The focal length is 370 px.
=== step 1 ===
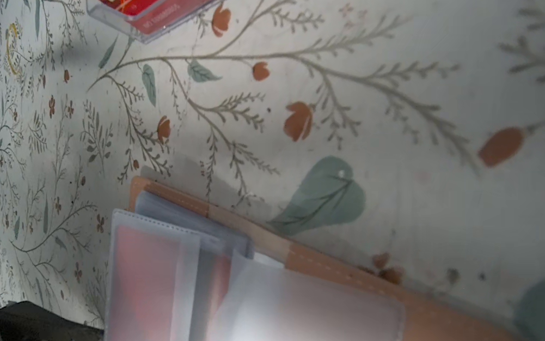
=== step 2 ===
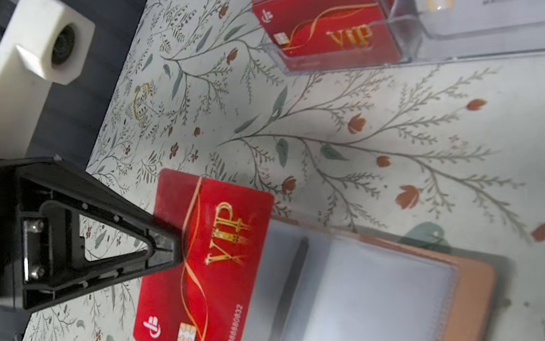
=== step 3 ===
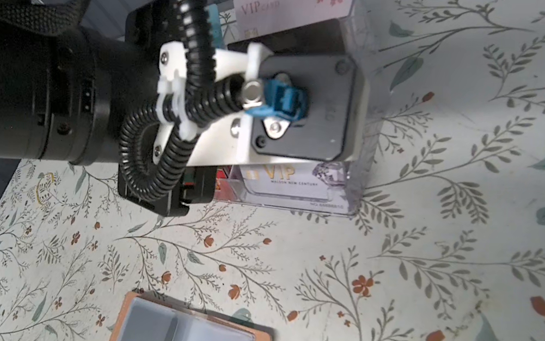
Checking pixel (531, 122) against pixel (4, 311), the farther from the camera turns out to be pixel (4, 311).
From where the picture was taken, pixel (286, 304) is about 0.271 m away.
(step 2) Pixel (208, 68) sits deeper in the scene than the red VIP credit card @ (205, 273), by 0.226 m.
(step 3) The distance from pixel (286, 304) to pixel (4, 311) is 0.398 m.
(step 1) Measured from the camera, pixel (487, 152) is 0.094 m away.
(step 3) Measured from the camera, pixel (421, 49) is 0.339 m away.
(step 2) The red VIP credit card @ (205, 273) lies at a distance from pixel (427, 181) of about 0.114 m.
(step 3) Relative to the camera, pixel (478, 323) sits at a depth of 0.225 m.
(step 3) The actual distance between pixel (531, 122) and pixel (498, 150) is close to 0.023 m.
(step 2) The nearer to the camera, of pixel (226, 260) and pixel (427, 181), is pixel (226, 260).
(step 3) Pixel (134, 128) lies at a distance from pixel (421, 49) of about 0.264 m.
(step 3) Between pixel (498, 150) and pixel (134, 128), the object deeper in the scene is pixel (498, 150).
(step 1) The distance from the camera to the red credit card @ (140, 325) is 0.138 m.
